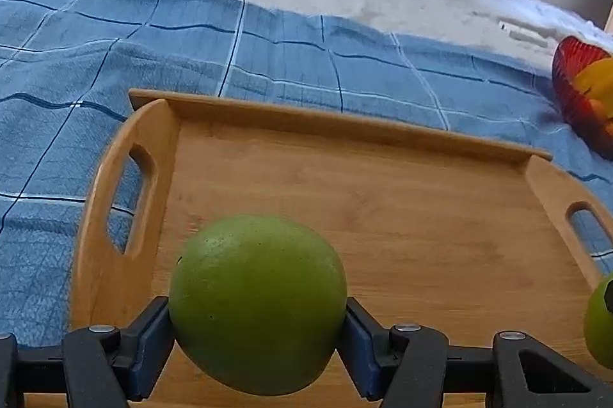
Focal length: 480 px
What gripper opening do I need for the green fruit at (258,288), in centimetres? 5.0 centimetres.
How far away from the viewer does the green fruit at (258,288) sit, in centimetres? 12.6 centimetres.
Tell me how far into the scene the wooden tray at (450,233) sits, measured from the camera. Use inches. 12.0 inches.
